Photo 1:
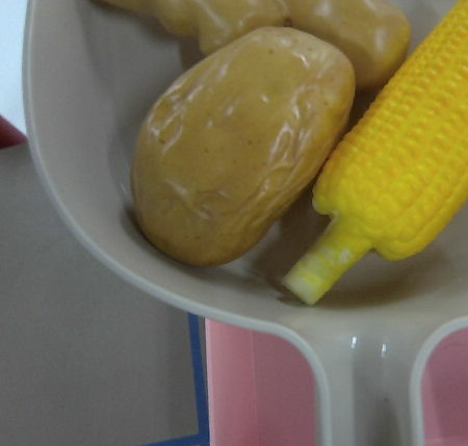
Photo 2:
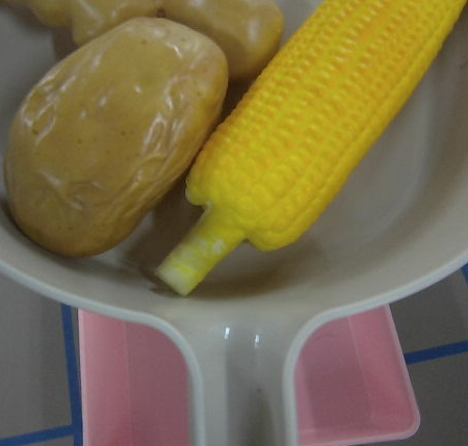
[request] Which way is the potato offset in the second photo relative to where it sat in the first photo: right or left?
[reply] left
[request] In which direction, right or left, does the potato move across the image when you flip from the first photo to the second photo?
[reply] left
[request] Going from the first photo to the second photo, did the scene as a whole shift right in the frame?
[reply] no
